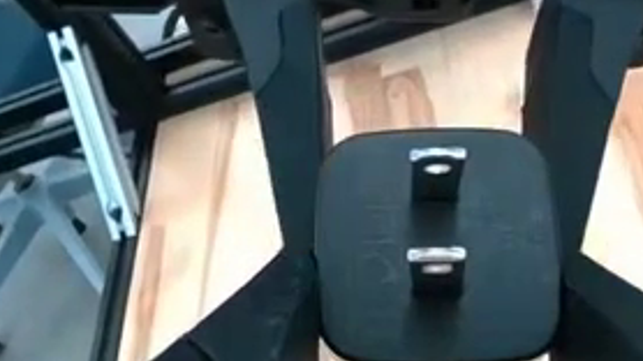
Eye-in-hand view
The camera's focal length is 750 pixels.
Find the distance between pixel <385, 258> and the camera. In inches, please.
It's 3.8 inches away.
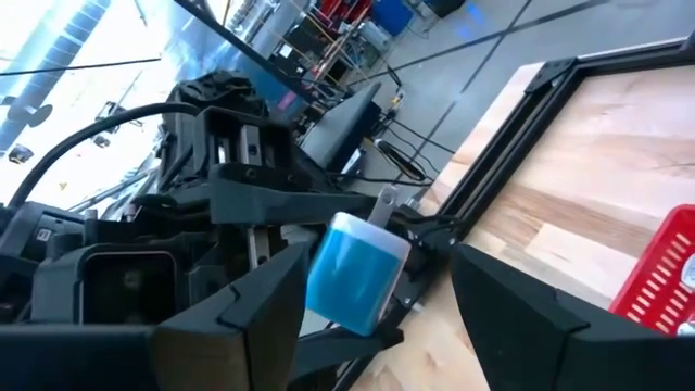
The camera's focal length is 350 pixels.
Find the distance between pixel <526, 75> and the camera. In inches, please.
It's 25.0 inches away.
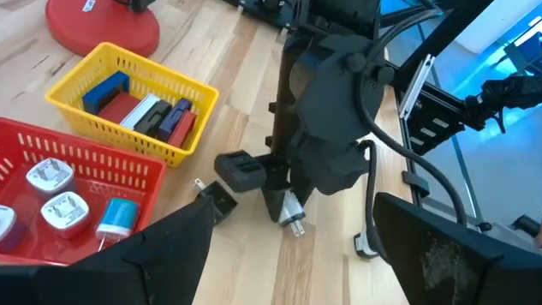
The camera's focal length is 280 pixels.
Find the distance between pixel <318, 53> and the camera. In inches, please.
It's 7.9 inches away.
